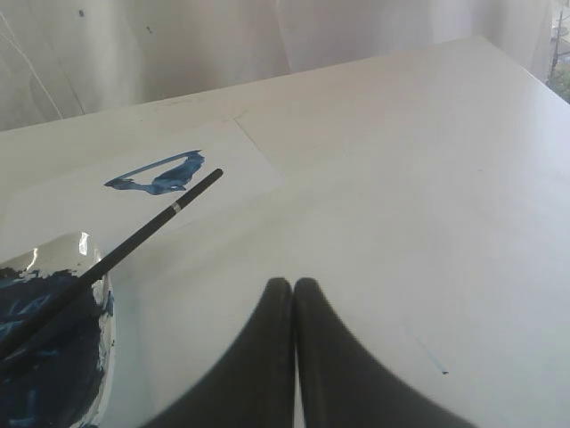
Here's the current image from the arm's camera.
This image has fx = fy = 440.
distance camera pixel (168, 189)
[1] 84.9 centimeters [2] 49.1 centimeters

[2] 49.1 centimeters

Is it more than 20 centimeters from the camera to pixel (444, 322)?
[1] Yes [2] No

[1] Yes

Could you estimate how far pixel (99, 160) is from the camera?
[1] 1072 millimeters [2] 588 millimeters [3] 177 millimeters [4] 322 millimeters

[2] 588 millimeters

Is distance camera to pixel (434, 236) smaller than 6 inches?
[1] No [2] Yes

[1] No

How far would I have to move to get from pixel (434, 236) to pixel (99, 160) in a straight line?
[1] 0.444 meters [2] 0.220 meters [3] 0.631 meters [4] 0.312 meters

[1] 0.444 meters

